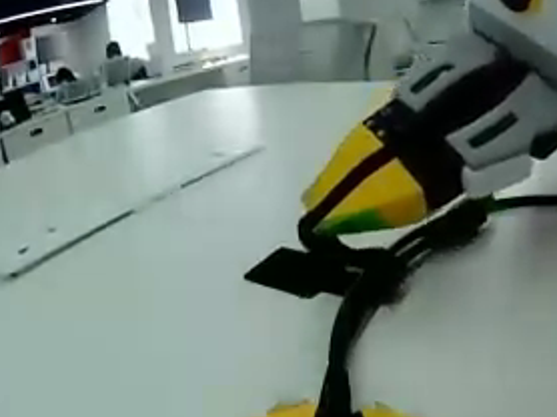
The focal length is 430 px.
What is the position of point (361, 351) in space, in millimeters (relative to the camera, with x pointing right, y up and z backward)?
(31, -55, -153)

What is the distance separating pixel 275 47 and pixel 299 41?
0.400 feet

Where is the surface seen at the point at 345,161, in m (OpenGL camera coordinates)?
(0.030, 0.021, -0.190)

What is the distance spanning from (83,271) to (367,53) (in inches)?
90.93

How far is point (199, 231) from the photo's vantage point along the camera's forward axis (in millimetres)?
281

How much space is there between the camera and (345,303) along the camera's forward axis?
0.170m

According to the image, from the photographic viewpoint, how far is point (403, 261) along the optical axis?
0.654 feet

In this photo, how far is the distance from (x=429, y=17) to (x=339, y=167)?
2.207 m

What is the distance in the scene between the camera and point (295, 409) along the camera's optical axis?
0.329ft

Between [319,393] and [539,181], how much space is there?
225mm

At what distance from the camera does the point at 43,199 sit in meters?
0.429

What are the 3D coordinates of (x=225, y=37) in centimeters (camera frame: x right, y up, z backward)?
(-72.5, 219.3, -513.3)

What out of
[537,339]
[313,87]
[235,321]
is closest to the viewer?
[537,339]

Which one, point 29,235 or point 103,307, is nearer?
point 103,307

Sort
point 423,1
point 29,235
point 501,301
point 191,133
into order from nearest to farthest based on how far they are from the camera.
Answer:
point 501,301, point 29,235, point 191,133, point 423,1

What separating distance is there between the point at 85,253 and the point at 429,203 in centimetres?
23.4

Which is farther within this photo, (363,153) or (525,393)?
(363,153)

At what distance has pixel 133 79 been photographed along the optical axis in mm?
3142

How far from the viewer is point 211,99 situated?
0.919 meters

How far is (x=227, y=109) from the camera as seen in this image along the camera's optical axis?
749 millimetres

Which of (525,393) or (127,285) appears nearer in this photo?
(525,393)

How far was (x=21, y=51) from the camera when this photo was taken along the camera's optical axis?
5.562m

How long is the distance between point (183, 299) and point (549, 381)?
6.67 inches
